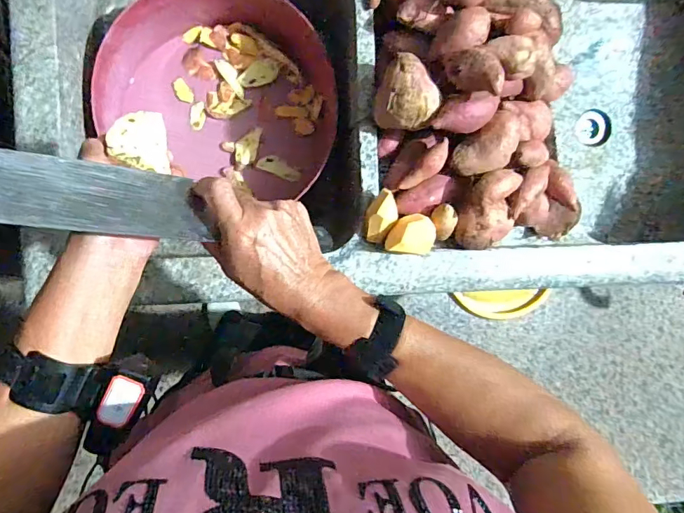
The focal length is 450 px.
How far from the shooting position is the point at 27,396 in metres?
0.29

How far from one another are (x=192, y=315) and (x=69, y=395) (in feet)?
0.88

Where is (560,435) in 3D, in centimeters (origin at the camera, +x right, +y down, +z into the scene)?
(14.9, 12.3, 32.4)

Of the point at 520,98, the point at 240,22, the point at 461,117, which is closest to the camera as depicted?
the point at 461,117

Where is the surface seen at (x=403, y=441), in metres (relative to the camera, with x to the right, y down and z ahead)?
(0.046, 0.141, 0.351)

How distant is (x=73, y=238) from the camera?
0.31 meters

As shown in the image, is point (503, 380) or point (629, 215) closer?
point (503, 380)

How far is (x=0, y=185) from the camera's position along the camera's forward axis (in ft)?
0.85

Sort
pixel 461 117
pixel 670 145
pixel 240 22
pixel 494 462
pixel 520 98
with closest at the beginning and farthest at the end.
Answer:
pixel 494 462 → pixel 461 117 → pixel 520 98 → pixel 240 22 → pixel 670 145

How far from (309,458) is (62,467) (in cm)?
19.8

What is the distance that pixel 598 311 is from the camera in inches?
59.02

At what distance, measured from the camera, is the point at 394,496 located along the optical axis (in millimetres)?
221

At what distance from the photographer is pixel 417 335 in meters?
0.36

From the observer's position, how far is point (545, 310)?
1.47 m

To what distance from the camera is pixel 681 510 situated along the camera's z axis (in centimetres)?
175.5

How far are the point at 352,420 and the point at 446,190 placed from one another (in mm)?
351

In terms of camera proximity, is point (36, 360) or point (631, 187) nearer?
point (36, 360)

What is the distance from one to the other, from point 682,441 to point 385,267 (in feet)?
4.93

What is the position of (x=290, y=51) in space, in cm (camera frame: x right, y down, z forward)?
(-8.5, -33.5, 72.9)

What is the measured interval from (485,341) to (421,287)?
3.101 feet

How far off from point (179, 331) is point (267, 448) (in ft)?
1.13

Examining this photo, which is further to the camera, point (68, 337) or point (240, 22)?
point (240, 22)

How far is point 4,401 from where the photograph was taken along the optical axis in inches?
11.35
